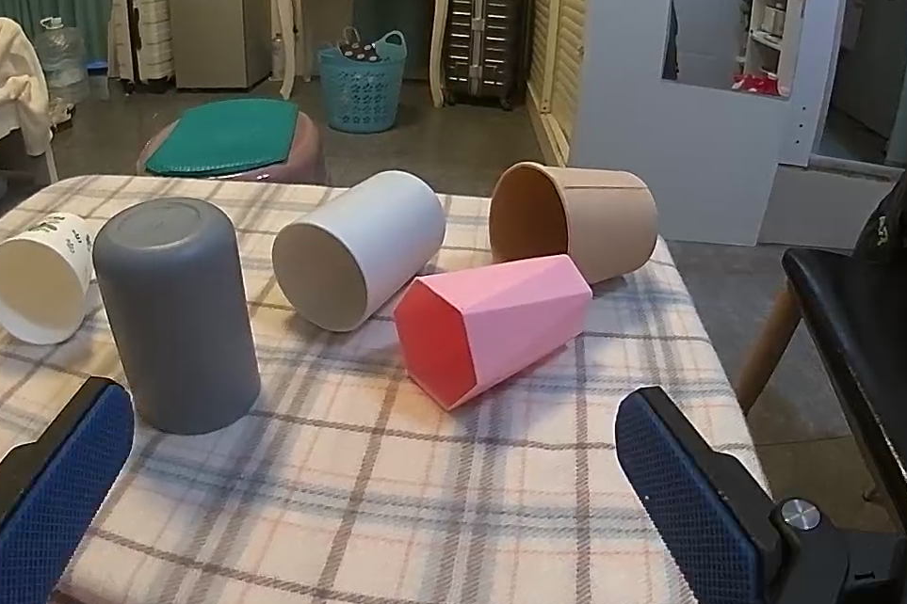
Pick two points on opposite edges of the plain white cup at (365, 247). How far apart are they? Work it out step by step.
Actual size: about 11.4 cm
Opposite edges: (286, 299), (439, 200)
Size in the image = sqrt((439 - 286)^2 + (299 - 200)^2) = 182 px
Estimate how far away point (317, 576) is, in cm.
19.6
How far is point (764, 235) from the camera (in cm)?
141.9
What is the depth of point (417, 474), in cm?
24.4
